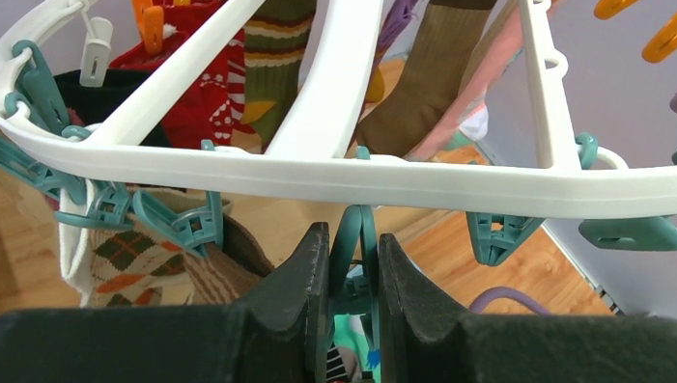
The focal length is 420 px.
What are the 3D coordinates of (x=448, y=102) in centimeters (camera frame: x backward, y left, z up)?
(-46.9, -12.6, 10.1)

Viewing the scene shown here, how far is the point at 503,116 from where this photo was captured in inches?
33.51

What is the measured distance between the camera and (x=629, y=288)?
78.7 centimetres

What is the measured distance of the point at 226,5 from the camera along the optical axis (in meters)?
0.22

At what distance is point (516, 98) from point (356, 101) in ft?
2.50

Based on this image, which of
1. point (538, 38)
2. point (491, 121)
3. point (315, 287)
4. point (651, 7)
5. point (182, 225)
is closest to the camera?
point (315, 287)

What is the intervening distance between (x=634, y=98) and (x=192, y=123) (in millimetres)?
666

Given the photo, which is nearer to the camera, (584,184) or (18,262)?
(584,184)

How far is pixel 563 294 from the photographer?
739mm

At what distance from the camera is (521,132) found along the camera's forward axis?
32.68 inches

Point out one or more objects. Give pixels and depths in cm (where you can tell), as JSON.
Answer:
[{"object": "teal clip", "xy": [356, 226], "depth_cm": 12.6}, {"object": "white hanger", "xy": [327, 171]}]

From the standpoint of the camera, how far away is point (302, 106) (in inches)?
6.01

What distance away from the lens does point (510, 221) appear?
137 millimetres

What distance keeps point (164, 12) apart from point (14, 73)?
214 millimetres

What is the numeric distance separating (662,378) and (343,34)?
0.16 m

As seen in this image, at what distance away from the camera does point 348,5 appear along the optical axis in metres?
0.18

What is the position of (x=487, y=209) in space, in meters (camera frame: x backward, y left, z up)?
(-0.113, -0.041, -0.005)

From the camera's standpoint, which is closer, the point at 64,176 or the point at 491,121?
the point at 64,176
